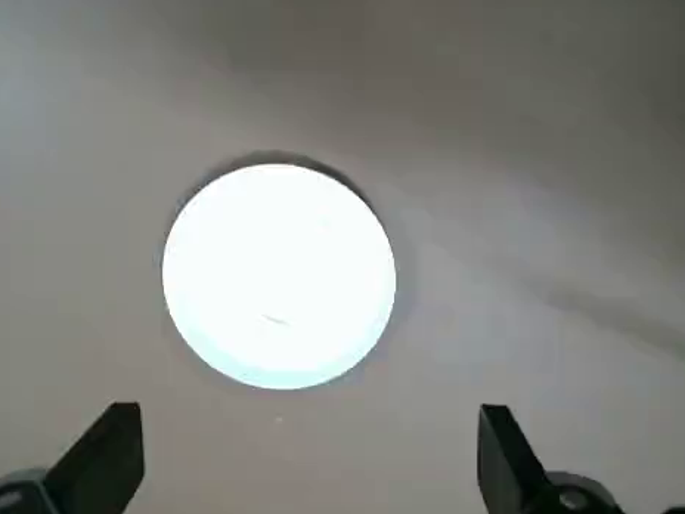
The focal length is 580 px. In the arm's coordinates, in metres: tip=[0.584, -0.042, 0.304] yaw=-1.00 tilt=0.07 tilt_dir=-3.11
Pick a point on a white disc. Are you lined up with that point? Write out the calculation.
White disc: pixel (279, 272)
Going straight down, the gripper lands at: (352, 222)
Offset right in the image ≈ -0.059 m
Offset up in the image ≈ -0.042 m
Image right, in the arm's axes = (cos(yaw), sin(yaw)) = (cos(-1.00), sin(-1.00)) = (0.540, -0.841)
Image up, in the arm's axes = (-sin(yaw), cos(yaw)) = (0.841, 0.540)
Move = offset right · image right + offset up · image up = -0.059 · (0.540, -0.841) + (-0.042) · (0.841, 0.540) = (-0.067, 0.027) m
Target = tip + move = (0.584, -0.042) + (-0.067, 0.027) = (0.517, -0.015) m
Length of the move = √((-0.067)² + 0.027²) = 0.072 m
Lined up (within 0.02 m)? 0.072 ≥ 0.02, so no
